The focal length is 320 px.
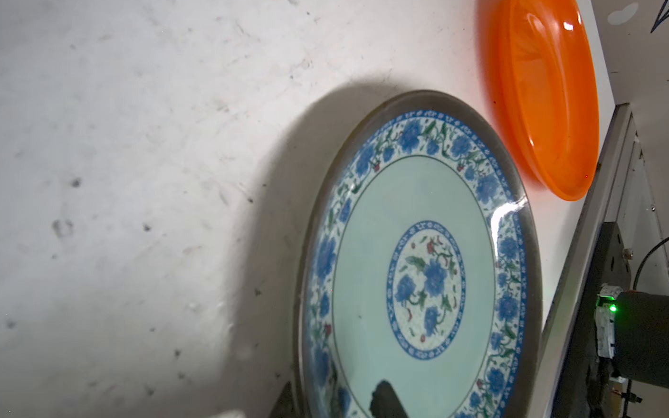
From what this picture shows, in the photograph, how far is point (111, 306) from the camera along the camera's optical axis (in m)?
0.07

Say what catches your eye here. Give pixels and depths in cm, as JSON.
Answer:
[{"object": "orange plate", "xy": [542, 74], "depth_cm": 22.9}]

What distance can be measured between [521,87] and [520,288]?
12.2 centimetres

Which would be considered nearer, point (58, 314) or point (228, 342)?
point (58, 314)

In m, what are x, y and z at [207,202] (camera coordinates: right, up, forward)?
(-0.033, 0.002, 0.083)

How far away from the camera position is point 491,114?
183 mm

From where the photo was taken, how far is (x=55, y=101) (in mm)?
66

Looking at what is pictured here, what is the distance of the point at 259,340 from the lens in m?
0.09

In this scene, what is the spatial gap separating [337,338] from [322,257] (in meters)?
0.03

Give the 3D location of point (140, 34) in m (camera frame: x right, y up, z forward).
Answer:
(-0.046, 0.038, 0.076)

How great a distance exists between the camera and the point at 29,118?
63 mm

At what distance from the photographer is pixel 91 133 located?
69 mm

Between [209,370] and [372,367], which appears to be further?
[372,367]

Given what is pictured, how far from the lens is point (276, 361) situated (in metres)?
0.09

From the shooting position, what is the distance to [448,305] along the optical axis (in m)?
0.14

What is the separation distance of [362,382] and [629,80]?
518 mm

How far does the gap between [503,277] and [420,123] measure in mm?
91

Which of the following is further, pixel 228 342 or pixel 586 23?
pixel 586 23
